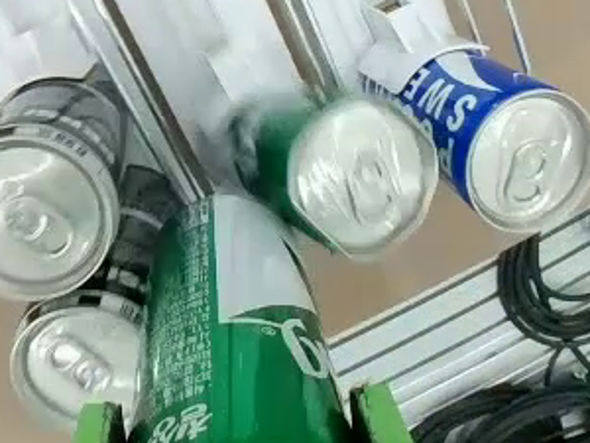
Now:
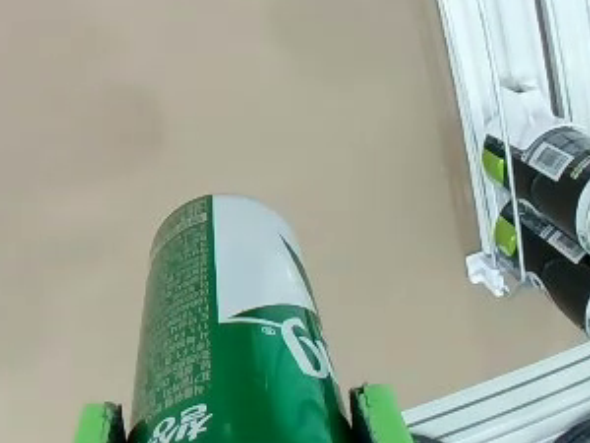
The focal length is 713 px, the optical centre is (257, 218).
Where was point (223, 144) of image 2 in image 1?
out of view
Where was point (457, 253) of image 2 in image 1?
hidden
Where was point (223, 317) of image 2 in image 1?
moved
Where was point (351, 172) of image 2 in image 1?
out of view
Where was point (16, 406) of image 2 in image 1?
out of view
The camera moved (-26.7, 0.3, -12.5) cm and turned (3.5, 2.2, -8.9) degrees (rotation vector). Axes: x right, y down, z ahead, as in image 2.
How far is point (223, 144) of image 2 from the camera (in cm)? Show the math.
In image 1: out of view, so can't triangulate
Estimated depth ≈ 44.6 cm
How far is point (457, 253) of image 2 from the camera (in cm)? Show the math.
In image 1: hidden, so can't triangulate
Estimated depth ≈ 49.3 cm
